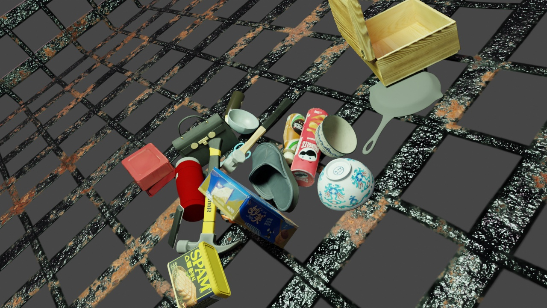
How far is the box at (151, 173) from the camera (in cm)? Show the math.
Edge pixels: (135, 151), (164, 186)
Real span parallel to the image plane: about 15.1 cm
Span in pixels = sqrt((164 - 135)^2 + (186 - 151)^2) = 45 px
Focal length: about 390 px
Depth = focal length * real span / span in pixels = 390 * 15.1 / 45 = 130.9 cm
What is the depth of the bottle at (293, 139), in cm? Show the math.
Edge pixels: (301, 114), (287, 163)
Real span parallel to the image plane: about 14.9 cm
Span in pixels = sqrt((301 - 287)^2 + (163 - 114)^2) = 51 px
Depth = focal length * real span / span in pixels = 390 * 14.9 / 51 = 113.9 cm
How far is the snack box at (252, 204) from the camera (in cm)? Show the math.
Edge pixels: (204, 180), (289, 239)
Real span parallel to the image plane: about 24.5 cm
Span in pixels = sqrt((289 - 204)^2 + (239 - 180)^2) = 103 px
Depth = focal length * real span / span in pixels = 390 * 24.5 / 103 = 92.8 cm
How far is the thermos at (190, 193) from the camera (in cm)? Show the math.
Edge pixels: (189, 156), (191, 221)
Real span parallel to the image plane: about 19.4 cm
Span in pixels = sqrt((191 - 189)^2 + (221 - 156)^2) = 65 px
Depth = focal length * real span / span in pixels = 390 * 19.4 / 65 = 116.4 cm
